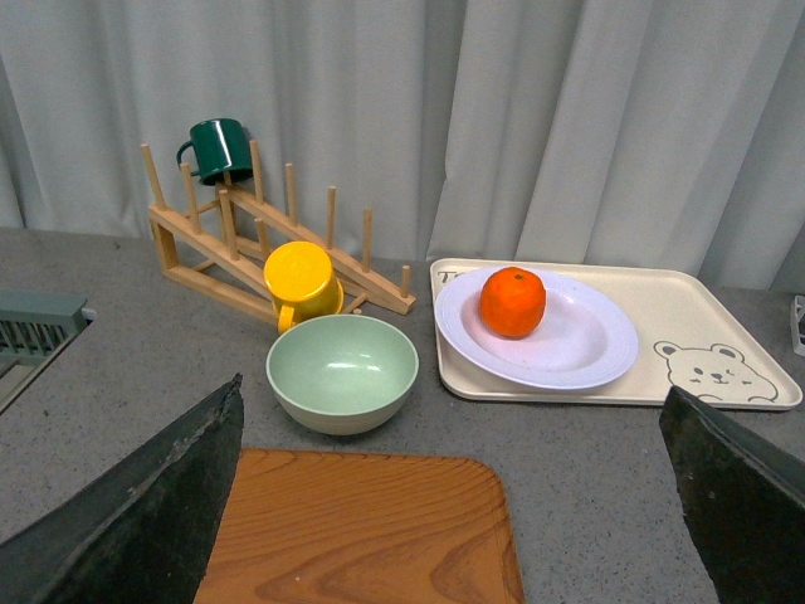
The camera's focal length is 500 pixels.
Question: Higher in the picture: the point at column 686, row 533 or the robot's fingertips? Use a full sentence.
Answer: In the picture, the robot's fingertips appear higher than the point at column 686, row 533.

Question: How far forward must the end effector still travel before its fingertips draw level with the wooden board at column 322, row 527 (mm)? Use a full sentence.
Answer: Moving straight along its axis, the tool tip reaches the level of the wooden board at column 322, row 527 after 164 mm.

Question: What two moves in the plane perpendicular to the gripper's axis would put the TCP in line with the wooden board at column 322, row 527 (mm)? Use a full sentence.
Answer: Move the gripper 70 mm to the left and 262 mm down.

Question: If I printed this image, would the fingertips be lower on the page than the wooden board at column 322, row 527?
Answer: No.

